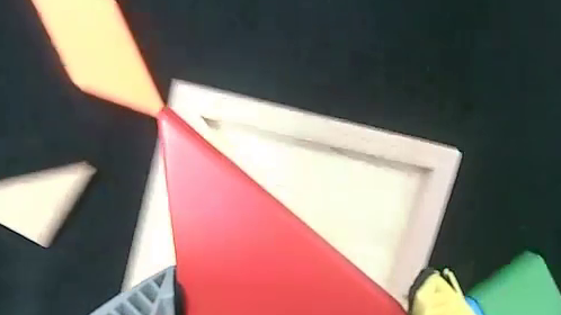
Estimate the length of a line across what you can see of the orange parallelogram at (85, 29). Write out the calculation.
Actual span ≈ 2.7 cm
Opposite edges: (52, 46), (120, 13)
Span in pixels = √((120 - 52)² + (46 - 13)²) = 76 px
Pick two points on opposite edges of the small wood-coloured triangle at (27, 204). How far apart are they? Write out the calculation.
Actual span ≈ 2.5 cm
Opposite edges: (21, 176), (36, 243)
Span in pixels = √((36 - 21)² + (243 - 176)²) = 69 px
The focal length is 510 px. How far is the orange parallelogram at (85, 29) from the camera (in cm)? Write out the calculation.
Distance from the camera = focal length · actual span / span in pixels = 510 · 2.7 / 76 = 18.1 cm
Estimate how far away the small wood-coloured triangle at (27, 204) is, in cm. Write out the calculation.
Distance from the camera = focal length · actual span / span in pixels = 510 · 2.5 / 69 = 18.5 cm
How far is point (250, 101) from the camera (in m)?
0.193
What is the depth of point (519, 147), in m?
0.222
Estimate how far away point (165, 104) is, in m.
0.192
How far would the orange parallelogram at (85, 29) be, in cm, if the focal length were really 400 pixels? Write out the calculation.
Distance from the camera = focal length · actual span / span in pixels = 400 · 2.7 / 76 = 14.2 cm
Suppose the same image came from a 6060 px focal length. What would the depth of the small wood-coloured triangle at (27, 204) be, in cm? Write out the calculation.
Distance from the camera = focal length · actual span / span in pixels = 6060 · 2.5 / 69 = 219.6 cm
